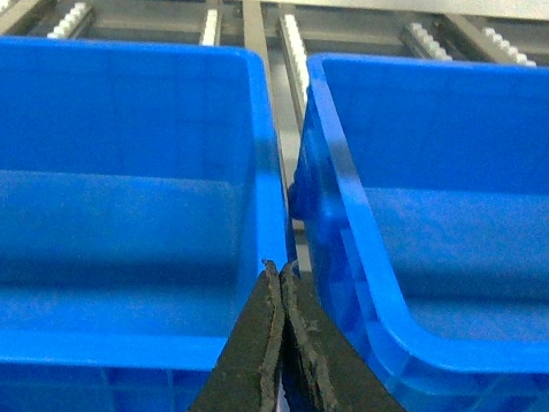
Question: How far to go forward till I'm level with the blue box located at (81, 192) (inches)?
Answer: 13.8 inches

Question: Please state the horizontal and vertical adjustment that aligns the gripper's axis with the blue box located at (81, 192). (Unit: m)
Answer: Left by 0.180 metres / down by 0.190 metres

